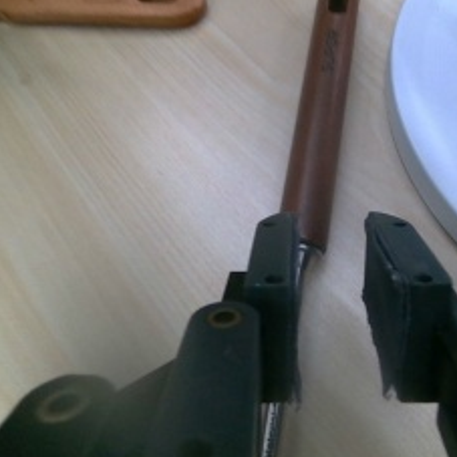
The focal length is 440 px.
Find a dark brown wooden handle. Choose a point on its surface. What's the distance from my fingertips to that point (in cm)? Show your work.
Where the fingertips would meet: at (327, 245), depth ~ 11.2 cm
Dark brown wooden handle: at (313, 160), depth ~ 15.0 cm
Forward = object depth - fingertip depth = 15.0 - 11.2 = 3.8 cm
Right of the fingertips ~ -0.2 cm
Down from the fingertips ~ -2.7 cm
Distance = sqrt(forward**2 + right**2 + down**2) = sqrt(3.8**2 + (-0.2)**2 + (-2.7)**2) = 4.7 cm
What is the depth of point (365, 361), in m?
0.137
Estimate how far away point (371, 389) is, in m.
0.133
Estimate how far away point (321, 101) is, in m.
0.159
